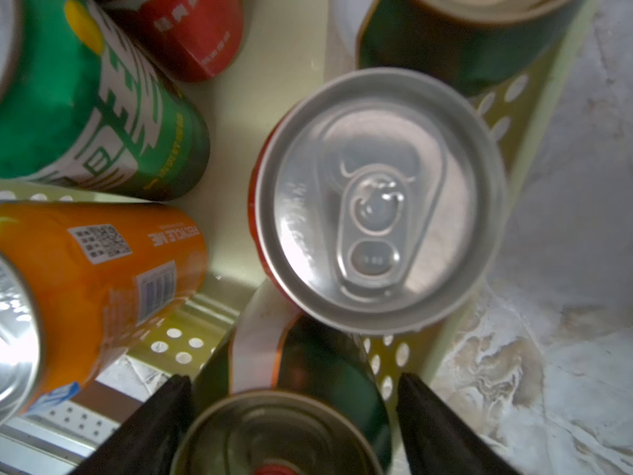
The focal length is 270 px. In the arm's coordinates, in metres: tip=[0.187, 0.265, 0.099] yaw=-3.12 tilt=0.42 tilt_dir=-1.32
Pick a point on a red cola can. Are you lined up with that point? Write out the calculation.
Red cola can: at (188, 32)
Spot straight below the gripper: (297, 388)
Error right in the picture ≈ -0.055 m
Error up in the picture ≈ 0.138 m
Picture right, in the arm's axes = (cos(yaw), sin(yaw)) = (cos(-3.12), sin(-3.12)) = (-1.000, -0.022)
Picture up, in the arm's axes = (-sin(yaw), cos(yaw)) = (0.022, -1.000)
Move = error right × picture right + error up × picture up = -0.055 × (-1.000, -0.022) + 0.138 × (0.022, -1.000) = (0.058, -0.137) m
New position = tip + move = (0.187, 0.265) + (0.058, -0.137) = (0.245, 0.128) m
Distance to move = √(0.058² + (-0.137)²) = 0.149 m
Lined up (within 0.02 m)? 0.149 ≥ 0.02, so no
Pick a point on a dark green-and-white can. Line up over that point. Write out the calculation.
Dark green-and-white can: at (291, 413)
Spot straight below the gripper: (297, 388)
Error right in the picture ≈ 0.001 m
Error up in the picture ≈ 0.012 m (as if seen from straight overhead; perspective puts the point's pixel below the landing spot)
Picture right, in the arm's axes = (cos(yaw), sin(yaw)) = (cos(-3.12), sin(-3.12)) = (-1.000, -0.022)
Picture up, in the arm's axes = (-sin(yaw), cos(yaw)) = (0.022, -1.000)
Move = error right × picture right + error up × picture up = 0.001 × (-1.000, -0.022) + 0.012 × (0.022, -1.000) = (-0.001, -0.012) m
New position = tip + move = (0.187, 0.265) + (-0.001, -0.012) = (0.186, 0.253) m
Distance to move = √((-0.001)² + (-0.012)²) = 0.012 m
Lined up to begin with (within 0.02 m)? 0.012 < 0.02, so yes
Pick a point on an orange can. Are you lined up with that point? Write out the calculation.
Orange can: at (59, 279)
Spot straight below the gripper: (297, 388)
Error right in the picture ≈ -0.064 m
Error up in the picture ≈ 0.040 m
Picture right, in the arm's axes = (cos(yaw), sin(yaw)) = (cos(-3.12), sin(-3.12)) = (-1.000, -0.022)
Picture up, in the arm's axes = (-sin(yaw), cos(yaw)) = (0.022, -1.000)
Move = error right × picture right + error up × picture up = -0.064 × (-1.000, -0.022) + 0.040 × (0.022, -1.000) = (0.065, -0.039) m
New position = tip + move = (0.187, 0.265) + (0.065, -0.039) = (0.252, 0.226) m
Distance to move = √(0.065² + (-0.039)²) = 0.076 m
Lined up (within 0.02 m)? 0.076 ≥ 0.02, so no
